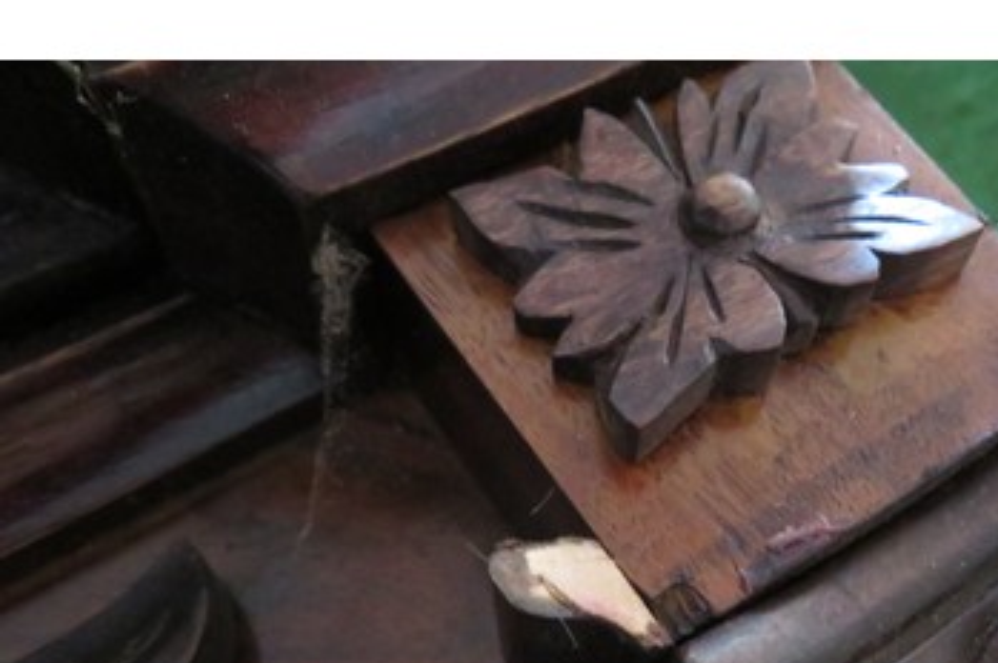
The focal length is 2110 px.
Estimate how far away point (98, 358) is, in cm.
29.4
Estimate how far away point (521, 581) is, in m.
0.248
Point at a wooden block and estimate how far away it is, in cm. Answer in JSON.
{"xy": [804, 415], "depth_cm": 27.0}
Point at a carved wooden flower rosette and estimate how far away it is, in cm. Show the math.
Position in the image: (704, 247)
Edges: (521, 287), (973, 218)
Size in the image = sqrt((973 - 521)^2 + (287 - 218)^2) = 457 px
True size: about 5.9 cm
Distance from the camera = focal length * true size / size in the image = 2110 * 5.9 / 457 = 27.2 cm
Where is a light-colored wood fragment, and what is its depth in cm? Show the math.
Position in the image: (573, 587)
Edges: (493, 552), (667, 635)
Size in the image = sqrt((667 - 493)^2 + (635 - 552)^2) = 193 px
True size: about 2.3 cm
Distance from the camera = focal length * true size / size in the image = 2110 * 2.3 / 193 = 25.1 cm
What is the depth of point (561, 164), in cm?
28.6
